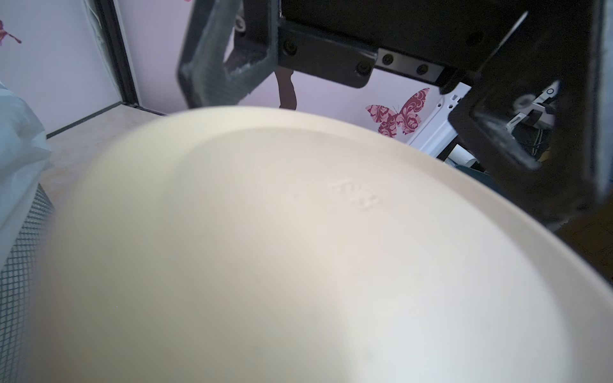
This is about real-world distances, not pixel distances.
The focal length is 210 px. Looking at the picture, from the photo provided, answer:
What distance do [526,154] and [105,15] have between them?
91.4cm

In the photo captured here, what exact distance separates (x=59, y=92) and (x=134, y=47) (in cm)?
22.1

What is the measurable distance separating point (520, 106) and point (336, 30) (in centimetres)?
8.7

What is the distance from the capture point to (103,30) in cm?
59.7

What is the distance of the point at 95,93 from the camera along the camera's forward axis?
62.6cm

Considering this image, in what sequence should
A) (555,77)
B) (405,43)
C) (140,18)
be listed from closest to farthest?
(555,77) → (405,43) → (140,18)

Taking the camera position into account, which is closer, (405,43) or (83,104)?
(405,43)

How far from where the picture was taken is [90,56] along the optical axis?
0.594 m

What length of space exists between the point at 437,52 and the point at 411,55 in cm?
1.2

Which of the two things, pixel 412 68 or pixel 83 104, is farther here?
pixel 83 104

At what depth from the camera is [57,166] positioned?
1.377 feet

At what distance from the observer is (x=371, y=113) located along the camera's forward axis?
0.705 m

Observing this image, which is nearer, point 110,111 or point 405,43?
point 405,43

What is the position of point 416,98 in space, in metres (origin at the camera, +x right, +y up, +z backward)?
(0.339, 0.252, -0.670)

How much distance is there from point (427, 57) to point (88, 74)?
872mm

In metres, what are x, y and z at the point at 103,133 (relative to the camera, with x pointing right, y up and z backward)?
(-0.507, 0.117, -0.524)

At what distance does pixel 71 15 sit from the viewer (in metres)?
0.532

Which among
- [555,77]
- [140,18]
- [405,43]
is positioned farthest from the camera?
[140,18]

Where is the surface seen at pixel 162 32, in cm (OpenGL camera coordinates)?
(-41.8, 40.4, -60.6)

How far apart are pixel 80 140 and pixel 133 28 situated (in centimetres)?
34.7

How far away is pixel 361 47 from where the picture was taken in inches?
4.05

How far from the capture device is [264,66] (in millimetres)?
100

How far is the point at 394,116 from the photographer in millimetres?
706
